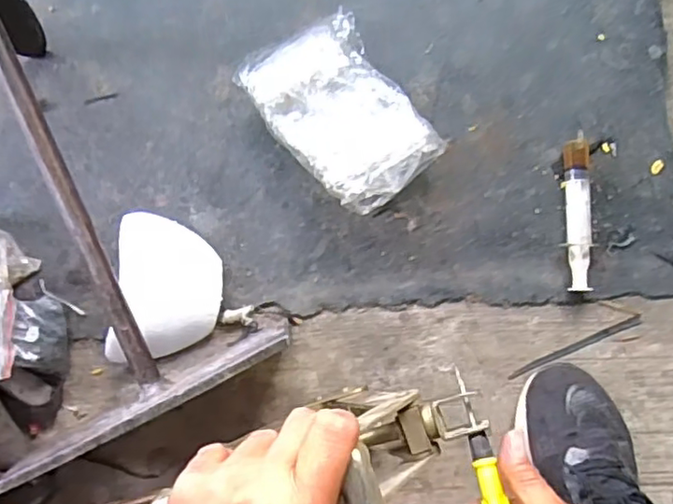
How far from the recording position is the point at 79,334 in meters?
0.56

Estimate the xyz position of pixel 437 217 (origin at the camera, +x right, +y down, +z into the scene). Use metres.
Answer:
(0.092, -0.032, 0.568)

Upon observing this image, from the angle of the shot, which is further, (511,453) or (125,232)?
(125,232)

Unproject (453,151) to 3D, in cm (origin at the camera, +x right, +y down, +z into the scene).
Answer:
(10.7, -9.2, 57.3)

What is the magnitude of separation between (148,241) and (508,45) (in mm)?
371

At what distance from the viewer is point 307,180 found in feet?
1.86

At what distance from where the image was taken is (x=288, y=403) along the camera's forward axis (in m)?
0.56

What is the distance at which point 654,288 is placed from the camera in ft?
1.88

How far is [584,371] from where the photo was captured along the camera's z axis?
1.799 ft

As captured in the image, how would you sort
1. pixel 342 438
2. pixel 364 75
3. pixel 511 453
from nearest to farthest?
pixel 342 438, pixel 511 453, pixel 364 75

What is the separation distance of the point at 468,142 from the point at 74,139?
35.8 centimetres

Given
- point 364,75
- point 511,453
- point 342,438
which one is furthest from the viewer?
point 364,75

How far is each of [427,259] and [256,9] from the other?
0.916 feet

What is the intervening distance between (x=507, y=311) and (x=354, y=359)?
0.14 m

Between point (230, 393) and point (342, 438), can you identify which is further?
point (230, 393)

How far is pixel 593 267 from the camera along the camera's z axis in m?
0.57

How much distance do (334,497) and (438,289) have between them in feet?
0.98

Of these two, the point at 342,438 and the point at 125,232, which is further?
the point at 125,232

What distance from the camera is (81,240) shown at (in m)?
0.48

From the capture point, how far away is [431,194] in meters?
0.57

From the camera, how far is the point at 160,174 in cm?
56.3

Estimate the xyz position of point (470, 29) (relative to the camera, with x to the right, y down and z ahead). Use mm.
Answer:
(125, -207, 580)

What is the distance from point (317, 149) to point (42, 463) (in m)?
0.32
